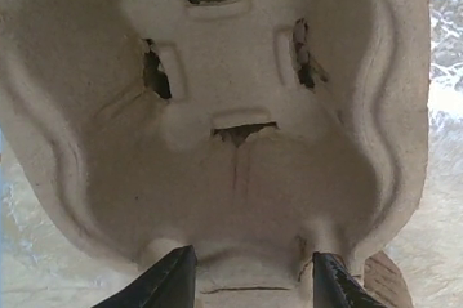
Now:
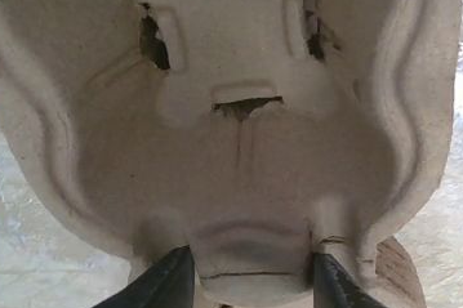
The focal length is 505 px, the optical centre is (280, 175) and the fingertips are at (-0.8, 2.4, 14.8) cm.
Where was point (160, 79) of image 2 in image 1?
[162, 107]
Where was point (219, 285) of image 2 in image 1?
[218, 299]
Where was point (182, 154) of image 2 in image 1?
[187, 178]
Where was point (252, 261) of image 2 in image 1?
[249, 277]
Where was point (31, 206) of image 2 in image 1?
[43, 227]
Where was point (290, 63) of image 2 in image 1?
[283, 92]
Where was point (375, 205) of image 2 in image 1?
[361, 224]
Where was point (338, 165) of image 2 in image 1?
[332, 186]
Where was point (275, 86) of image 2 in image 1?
[269, 113]
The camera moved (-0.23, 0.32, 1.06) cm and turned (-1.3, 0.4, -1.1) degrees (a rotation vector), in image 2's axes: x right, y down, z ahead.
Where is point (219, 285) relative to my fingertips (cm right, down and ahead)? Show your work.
In image 1: (218, 299)
Lens distortion: small
Without the rotation = (218, 299) rotated by (1.3, -0.4, 1.1) degrees = (213, 286)
Disparity in x = 213 - 219 = -6 px, too small to triangulate
Depth ≈ 14.3 cm
Right of the camera = (x - centre x) * depth / focal length = (219 - 280) * 14.3 / 505 = -1.7 cm
Down from the camera = (y - centre y) * depth / focal length = (285 - 175) * 14.3 / 505 = 3.1 cm
Offset = (right, down, depth) - fingertips = (-1.7, 3.1, 14.3) - (-0.8, 2.4, 14.8) = (-0.9, 0.7, -0.5) cm
Would closing now pinch that exact spot? yes
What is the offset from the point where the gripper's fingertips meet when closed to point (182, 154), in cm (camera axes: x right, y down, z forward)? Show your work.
In image 1: (187, 178)
Lens distortion: small
Without the rotation = (187, 178) rotated by (1.3, -0.4, 1.1) degrees = (183, 165)
Disparity in y = 165 - 154 = 11 px
Pixels from centre = 165 - 175 = -10 px
Depth = (focal length * move down - pixels from centre * move ahead) / disparity = (505 * 0.32 - (-10) * 1.06) / 11 = (161.6 - (-10.6)) / 11 = 172.2 / 11 = 15.7 cm
Right of the camera = (x - centre x) * depth / focal length = (182 - 280) * 15.7 / 505 = -3.0 cm
Down from the camera = (y - centre y) * depth / focal length = (154 - 175) * 15.7 / 505 = -0.7 cm
Offset = (right, down, depth) - fingertips = (-3.0, -0.7, 15.7) - (-0.8, 2.4, 14.8) = (-2.2, -3.1, 0.9) cm
Would closing now pinch that exact spot? no
